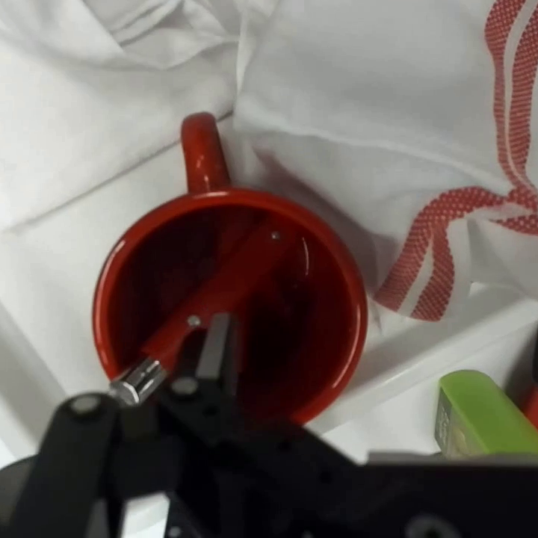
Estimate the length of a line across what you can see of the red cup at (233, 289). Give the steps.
Physical size ≈ 8.7 cm
Endpoints: (128, 230), (359, 360)
Size in pixels = √((359 - 128)² + (360 - 230)²) = 265 px
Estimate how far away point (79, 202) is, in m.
0.247
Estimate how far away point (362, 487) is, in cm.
8.1
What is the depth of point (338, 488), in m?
0.081
